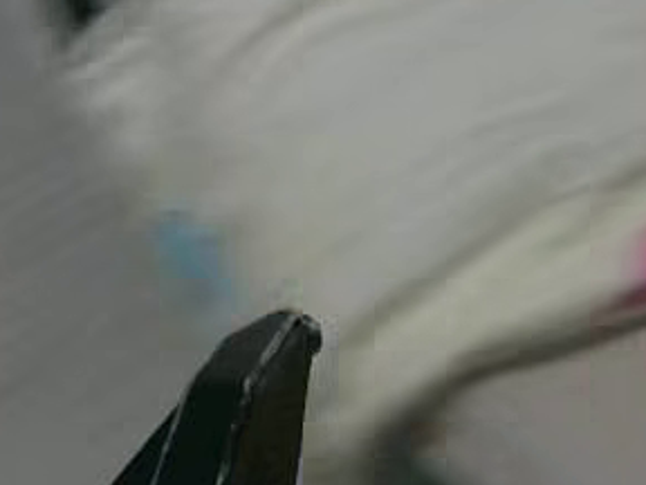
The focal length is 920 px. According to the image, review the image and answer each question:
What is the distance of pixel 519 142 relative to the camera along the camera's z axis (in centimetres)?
36.6

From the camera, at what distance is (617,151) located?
35.6cm

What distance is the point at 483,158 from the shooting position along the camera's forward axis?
0.370 meters

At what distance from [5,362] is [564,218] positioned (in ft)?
2.121

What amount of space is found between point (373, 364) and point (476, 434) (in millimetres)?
53

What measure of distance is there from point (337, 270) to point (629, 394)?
13.2 centimetres

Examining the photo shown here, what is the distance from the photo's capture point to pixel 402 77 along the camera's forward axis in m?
0.390

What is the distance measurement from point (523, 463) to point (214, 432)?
0.325 m

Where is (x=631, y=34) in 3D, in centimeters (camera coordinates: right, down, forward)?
(12.8, -8.6, 36.8)

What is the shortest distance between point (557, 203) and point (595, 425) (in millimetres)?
94

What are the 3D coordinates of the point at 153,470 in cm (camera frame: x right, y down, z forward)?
(-1.4, 2.0, 8.1)

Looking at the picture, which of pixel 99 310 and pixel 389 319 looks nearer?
pixel 389 319

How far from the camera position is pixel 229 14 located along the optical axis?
43.7 cm

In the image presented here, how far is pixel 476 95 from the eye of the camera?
37.7 centimetres

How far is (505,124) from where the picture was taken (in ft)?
1.213

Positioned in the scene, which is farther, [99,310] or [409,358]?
[99,310]

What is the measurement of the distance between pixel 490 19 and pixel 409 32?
1.38 inches

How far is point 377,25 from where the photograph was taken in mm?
398

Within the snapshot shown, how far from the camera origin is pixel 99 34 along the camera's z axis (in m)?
0.498

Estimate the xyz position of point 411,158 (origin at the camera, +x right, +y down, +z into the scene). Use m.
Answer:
(0.038, -0.035, 0.382)
